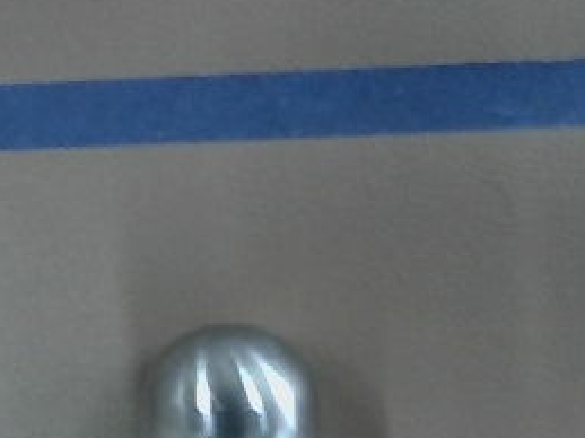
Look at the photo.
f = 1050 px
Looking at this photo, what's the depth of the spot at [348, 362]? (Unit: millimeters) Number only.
159
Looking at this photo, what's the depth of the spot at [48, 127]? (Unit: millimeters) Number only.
153
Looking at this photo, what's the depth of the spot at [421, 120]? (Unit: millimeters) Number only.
155
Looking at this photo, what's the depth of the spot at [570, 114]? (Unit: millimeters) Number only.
156
